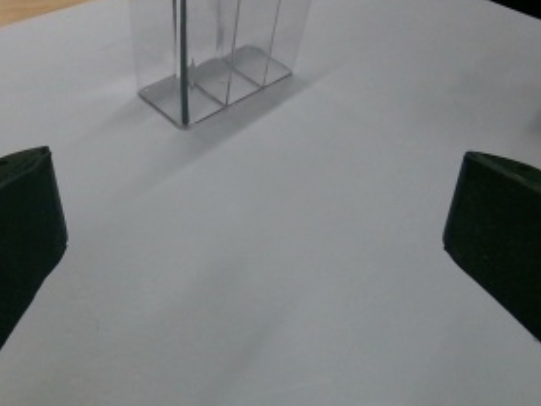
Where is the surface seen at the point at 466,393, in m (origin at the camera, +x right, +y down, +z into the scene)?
(0.092, 0.091, 0.203)

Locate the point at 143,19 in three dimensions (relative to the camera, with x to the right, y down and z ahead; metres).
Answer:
(-0.081, -0.116, 0.254)

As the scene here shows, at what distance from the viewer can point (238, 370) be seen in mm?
189

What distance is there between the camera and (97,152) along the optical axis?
0.866 feet

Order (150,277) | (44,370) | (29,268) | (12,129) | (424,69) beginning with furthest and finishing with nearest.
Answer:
(424,69), (12,129), (150,277), (44,370), (29,268)

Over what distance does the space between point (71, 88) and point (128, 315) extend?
0.648ft

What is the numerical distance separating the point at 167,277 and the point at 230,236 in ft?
0.146

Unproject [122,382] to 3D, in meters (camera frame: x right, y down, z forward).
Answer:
(-0.066, 0.080, 0.176)

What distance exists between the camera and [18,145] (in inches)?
10.08

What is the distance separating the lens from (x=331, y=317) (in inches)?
8.51

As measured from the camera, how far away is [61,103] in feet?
0.949

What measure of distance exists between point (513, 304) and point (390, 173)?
0.222 m

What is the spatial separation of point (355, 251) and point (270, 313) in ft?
0.221

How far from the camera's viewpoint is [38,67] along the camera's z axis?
1.026 ft

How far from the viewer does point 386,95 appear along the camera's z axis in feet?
1.187

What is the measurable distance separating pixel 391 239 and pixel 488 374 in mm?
84

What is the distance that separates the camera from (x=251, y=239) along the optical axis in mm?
239

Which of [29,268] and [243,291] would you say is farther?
[243,291]

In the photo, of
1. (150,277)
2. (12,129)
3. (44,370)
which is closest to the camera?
(44,370)

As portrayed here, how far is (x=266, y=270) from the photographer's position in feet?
0.748

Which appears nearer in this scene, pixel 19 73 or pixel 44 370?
pixel 44 370

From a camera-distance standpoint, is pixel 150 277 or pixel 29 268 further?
pixel 150 277

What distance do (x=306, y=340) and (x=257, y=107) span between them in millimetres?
187
